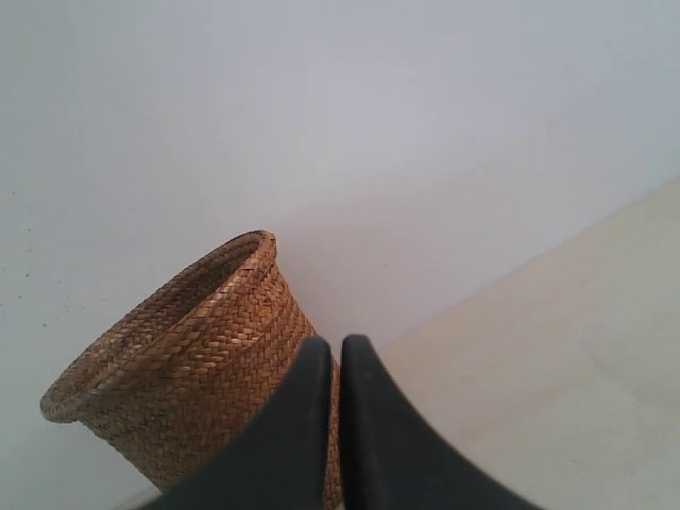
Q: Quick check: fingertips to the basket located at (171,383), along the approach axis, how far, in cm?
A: Approx. 25.2 centimeters.
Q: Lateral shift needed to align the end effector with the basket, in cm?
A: Left: 13.0 centimeters.
